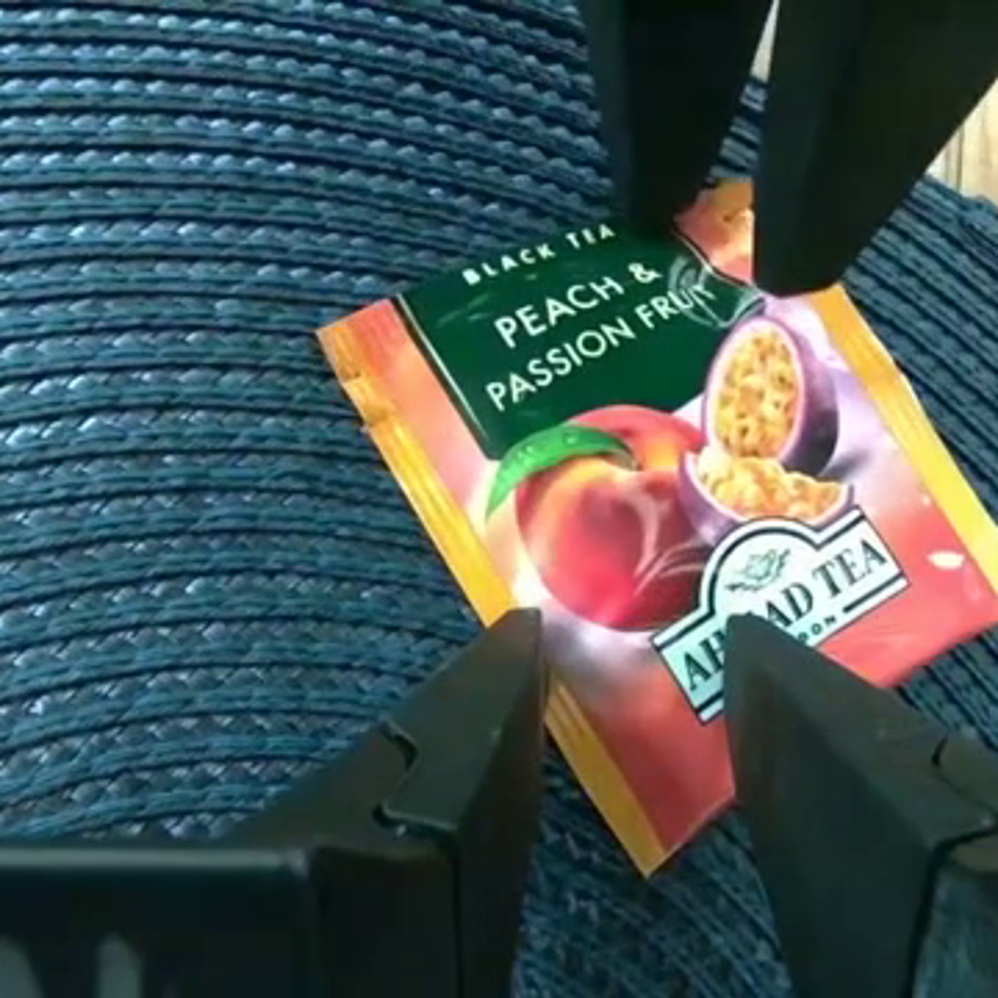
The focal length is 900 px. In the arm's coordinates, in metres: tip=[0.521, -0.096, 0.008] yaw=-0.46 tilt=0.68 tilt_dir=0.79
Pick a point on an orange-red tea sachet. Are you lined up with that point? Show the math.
Orange-red tea sachet: at (697, 475)
Going straight down, the gripper lands at: (647, 662)
Offset right in the picture ≈ 0.004 m
Offset up in the picture ≈ 0.022 m
Picture right, in the arm's axes = (cos(yaw), sin(yaw)) = (cos(-0.46), sin(-0.46)) = (0.896, -0.444)
Picture up, in the arm's axes = (-sin(yaw), cos(yaw)) = (0.444, 0.896)
Move = offset right × picture right + offset up × picture up = 0.004 × (0.896, -0.444) + 0.022 × (0.444, 0.896) = (0.013, 0.018) m
Goal = tip + move = (0.521, -0.096) + (0.013, 0.018) = (0.534, -0.078) m
Distance to move = √(0.013² + 0.018²) = 0.022 m
Lined up (within 0.02 m)? 0.022 ≥ 0.02, so no
